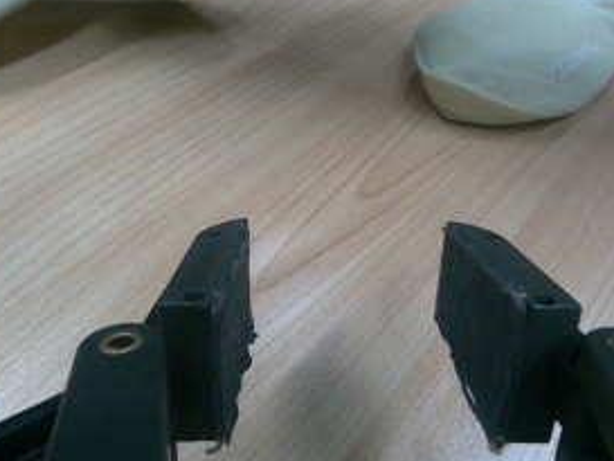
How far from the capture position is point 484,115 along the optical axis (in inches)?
7.54

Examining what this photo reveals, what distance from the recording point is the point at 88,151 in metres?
0.171

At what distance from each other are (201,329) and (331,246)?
8.4 centimetres

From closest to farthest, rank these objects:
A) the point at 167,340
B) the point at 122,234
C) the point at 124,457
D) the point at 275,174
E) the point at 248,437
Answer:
the point at 124,457
the point at 167,340
the point at 248,437
the point at 122,234
the point at 275,174

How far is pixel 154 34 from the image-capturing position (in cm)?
22.1

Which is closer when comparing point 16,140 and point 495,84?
point 16,140

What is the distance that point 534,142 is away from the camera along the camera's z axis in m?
0.192

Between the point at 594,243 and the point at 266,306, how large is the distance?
0.362 feet

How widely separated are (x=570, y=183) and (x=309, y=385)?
0.405ft

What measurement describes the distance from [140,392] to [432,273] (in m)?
0.107

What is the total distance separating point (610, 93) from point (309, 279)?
16.9cm

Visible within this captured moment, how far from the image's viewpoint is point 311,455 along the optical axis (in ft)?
0.369

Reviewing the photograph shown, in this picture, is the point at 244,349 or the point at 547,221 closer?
the point at 244,349

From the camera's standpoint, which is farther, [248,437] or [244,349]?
[248,437]

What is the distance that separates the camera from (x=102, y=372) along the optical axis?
6.3 cm

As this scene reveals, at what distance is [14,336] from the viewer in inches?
4.95

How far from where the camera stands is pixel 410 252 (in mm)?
153

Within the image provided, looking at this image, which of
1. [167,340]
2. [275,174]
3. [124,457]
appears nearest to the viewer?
[124,457]

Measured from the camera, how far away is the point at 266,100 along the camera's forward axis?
197 millimetres

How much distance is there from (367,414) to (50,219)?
0.366 ft

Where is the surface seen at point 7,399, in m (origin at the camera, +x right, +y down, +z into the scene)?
(-0.072, 0.041, 0.115)

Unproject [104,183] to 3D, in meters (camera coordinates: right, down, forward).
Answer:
(-0.068, -0.016, 0.162)

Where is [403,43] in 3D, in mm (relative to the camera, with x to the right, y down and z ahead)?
(45, -87, 232)
